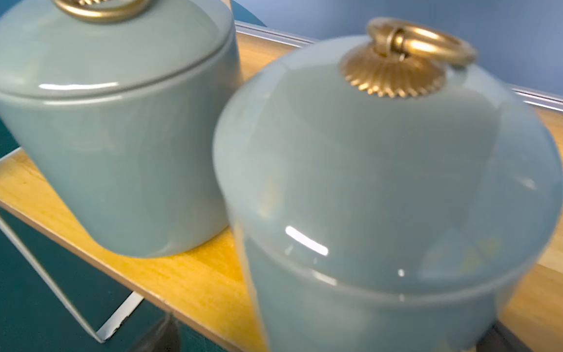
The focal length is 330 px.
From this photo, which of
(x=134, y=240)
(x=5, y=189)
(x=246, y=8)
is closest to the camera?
(x=134, y=240)

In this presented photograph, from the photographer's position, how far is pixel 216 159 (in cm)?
7.9

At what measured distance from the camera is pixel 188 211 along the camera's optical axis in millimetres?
133

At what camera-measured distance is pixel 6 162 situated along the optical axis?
185mm

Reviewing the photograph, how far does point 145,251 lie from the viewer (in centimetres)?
14.0

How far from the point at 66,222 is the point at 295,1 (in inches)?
16.05

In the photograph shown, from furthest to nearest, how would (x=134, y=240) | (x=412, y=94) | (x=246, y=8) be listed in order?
(x=246, y=8)
(x=134, y=240)
(x=412, y=94)

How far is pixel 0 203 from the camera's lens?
17.2 cm

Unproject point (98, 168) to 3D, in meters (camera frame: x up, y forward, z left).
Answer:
(0.003, 0.110, 0.057)

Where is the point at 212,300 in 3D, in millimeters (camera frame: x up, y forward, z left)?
(-44, 130, 25)

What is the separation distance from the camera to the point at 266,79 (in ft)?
0.28

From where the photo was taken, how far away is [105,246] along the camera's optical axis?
0.471 feet

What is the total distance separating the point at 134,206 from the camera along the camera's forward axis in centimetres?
12.3

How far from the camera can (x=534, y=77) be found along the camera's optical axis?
350 millimetres

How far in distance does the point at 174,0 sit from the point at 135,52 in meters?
0.02

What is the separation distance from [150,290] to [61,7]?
9.4cm

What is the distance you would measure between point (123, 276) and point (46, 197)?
6.2 centimetres

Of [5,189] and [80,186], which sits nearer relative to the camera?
[80,186]

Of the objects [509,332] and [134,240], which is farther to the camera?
[134,240]

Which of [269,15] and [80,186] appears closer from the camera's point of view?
[80,186]

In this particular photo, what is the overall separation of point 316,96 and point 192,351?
0.877ft

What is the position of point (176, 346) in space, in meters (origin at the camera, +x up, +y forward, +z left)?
(-0.043, 0.095, 0.028)
